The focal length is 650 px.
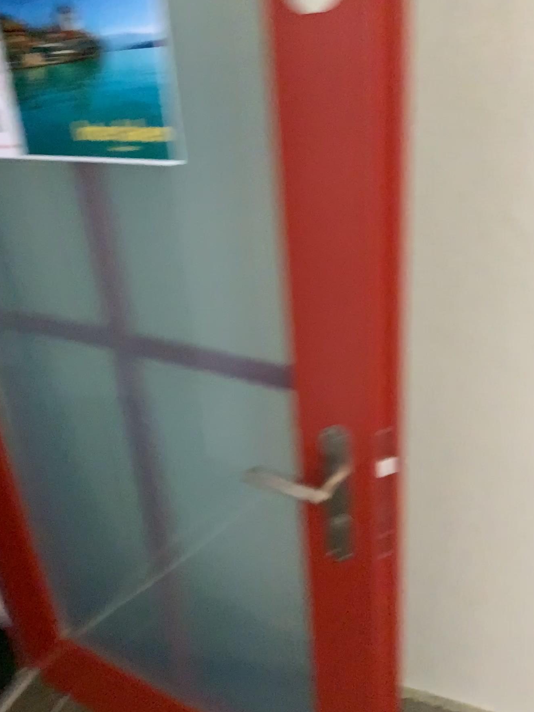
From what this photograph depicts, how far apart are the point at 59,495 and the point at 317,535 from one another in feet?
2.52

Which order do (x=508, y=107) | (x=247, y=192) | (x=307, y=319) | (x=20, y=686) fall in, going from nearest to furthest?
1. (x=307, y=319)
2. (x=508, y=107)
3. (x=247, y=192)
4. (x=20, y=686)

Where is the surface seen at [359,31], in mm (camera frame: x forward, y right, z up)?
(651, 93, 327)

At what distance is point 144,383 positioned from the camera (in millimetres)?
1185

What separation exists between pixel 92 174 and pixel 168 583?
0.86 metres

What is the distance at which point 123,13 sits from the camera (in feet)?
2.81

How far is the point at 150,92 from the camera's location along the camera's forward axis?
877 mm

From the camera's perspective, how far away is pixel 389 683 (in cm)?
106

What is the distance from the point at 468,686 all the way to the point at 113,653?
869 mm

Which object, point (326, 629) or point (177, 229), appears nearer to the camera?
point (326, 629)

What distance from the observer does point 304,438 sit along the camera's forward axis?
0.89 meters

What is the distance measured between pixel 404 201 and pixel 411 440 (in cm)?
51

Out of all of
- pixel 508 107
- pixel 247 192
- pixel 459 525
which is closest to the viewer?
pixel 508 107

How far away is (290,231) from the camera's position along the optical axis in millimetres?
789

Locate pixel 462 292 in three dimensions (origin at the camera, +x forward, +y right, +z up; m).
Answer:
(1.15, 0.35, 0.11)

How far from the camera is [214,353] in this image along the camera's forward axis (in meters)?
1.01

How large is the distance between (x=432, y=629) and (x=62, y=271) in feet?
3.86

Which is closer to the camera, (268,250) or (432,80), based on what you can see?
(432,80)

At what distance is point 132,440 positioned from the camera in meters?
1.19

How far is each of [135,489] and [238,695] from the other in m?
0.56

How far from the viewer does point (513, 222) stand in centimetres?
106

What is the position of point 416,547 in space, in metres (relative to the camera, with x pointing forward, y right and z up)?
(1.46, 0.34, -0.43)

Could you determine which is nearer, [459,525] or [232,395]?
[232,395]
